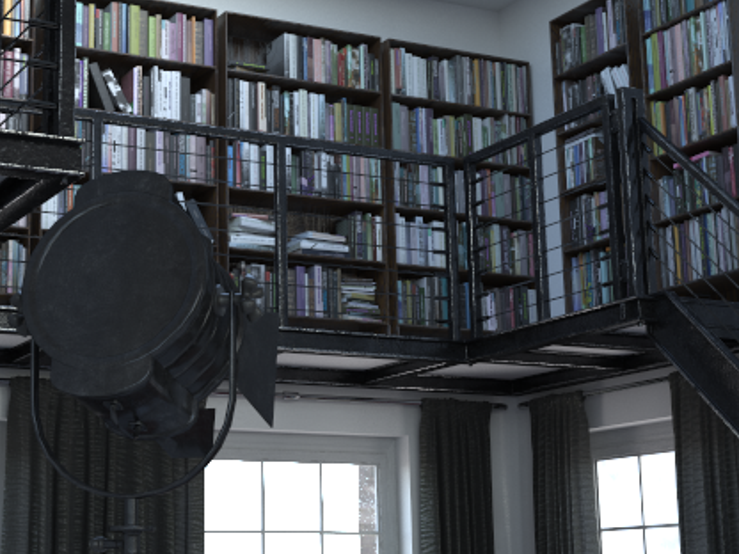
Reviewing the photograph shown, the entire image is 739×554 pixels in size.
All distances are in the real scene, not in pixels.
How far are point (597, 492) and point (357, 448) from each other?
3.87 feet

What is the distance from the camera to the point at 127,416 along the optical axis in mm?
2419

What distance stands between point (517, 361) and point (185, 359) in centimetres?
475

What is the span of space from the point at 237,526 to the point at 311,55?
2289 mm

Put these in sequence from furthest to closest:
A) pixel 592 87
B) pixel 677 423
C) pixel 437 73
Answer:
pixel 437 73, pixel 592 87, pixel 677 423

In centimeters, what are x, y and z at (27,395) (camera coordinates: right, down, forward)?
(-149, 51, 677)

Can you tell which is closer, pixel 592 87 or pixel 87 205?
pixel 87 205

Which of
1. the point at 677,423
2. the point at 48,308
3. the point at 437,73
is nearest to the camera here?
the point at 48,308

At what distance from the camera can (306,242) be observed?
744 cm

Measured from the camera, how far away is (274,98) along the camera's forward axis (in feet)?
24.6

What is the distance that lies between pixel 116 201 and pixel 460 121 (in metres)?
5.66

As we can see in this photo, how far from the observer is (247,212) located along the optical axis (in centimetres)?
758

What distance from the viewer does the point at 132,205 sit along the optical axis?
244 cm

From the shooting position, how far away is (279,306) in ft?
21.4

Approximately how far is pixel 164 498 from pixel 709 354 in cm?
254

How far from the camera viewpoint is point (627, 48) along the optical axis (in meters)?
7.18

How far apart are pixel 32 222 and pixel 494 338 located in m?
2.07

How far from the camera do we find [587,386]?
771 cm

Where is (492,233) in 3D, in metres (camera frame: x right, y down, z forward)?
(0.62, -0.22, 7.99)

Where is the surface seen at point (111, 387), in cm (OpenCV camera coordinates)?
(-38, 16, 231)

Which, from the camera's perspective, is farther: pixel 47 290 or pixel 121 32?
pixel 121 32

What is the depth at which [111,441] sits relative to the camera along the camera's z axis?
689cm

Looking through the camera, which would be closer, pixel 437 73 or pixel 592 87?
pixel 592 87
